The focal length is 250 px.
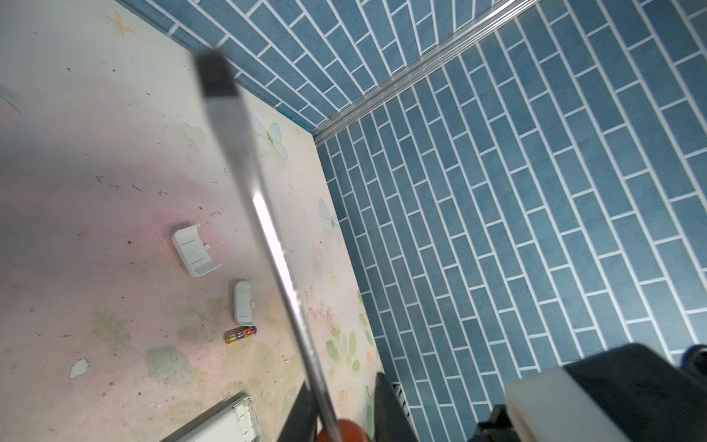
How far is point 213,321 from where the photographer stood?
0.295 meters

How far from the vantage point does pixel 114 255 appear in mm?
234

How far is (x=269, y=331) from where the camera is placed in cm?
36.3

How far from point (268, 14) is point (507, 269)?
0.677 metres

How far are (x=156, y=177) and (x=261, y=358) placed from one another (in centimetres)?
24.8

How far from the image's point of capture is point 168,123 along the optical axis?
32.8cm

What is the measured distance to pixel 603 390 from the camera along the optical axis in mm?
74

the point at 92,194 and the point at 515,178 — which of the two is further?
the point at 515,178

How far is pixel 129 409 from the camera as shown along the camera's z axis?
8.20 inches

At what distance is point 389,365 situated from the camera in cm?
70.2

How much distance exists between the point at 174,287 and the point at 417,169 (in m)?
0.591

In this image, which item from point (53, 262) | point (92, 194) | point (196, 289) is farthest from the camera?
point (196, 289)

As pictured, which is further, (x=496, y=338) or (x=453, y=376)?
(x=453, y=376)

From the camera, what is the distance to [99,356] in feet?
0.667

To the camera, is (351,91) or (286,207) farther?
(351,91)

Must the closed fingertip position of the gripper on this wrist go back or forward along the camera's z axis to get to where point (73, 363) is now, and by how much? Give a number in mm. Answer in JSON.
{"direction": "forward", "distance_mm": 96}

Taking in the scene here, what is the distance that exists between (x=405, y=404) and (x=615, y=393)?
72.2cm

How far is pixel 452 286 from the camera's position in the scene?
62.6cm

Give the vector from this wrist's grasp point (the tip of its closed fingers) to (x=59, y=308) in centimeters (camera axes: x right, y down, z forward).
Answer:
(-22.2, -0.3, 9.8)

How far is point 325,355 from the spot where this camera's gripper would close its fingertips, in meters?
0.389

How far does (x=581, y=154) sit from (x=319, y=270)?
23.15 inches

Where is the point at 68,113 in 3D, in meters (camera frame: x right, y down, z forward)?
(-0.265, -0.117, 0.239)

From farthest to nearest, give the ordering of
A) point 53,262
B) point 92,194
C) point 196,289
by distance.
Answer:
point 196,289, point 92,194, point 53,262

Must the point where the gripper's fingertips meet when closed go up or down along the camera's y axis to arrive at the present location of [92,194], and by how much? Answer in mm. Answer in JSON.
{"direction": "up", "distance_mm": 93}

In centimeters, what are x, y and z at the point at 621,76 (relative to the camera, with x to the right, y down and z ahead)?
(54.0, -30.2, 48.5)

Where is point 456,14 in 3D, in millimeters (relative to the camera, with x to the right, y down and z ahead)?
(246, -465, 544)
